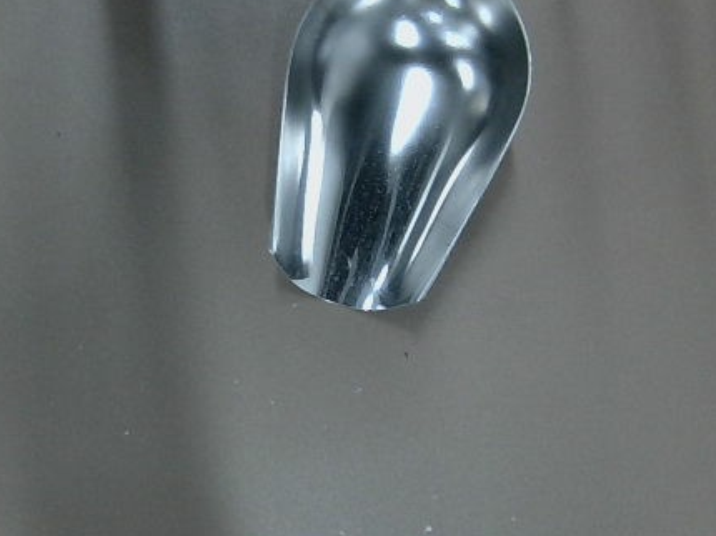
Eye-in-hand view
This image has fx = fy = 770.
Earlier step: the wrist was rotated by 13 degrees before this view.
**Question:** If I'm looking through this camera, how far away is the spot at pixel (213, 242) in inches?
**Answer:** 13.6 inches

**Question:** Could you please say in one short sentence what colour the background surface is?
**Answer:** The background surface is grey.

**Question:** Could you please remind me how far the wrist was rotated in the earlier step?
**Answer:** The wrist was rotated by 13 degrees.

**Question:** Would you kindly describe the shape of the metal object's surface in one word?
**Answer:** Curved

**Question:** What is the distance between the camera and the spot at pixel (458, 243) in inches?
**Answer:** 13.9 inches

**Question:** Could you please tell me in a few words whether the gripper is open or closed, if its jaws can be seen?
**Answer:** No jaws visible, can't tell

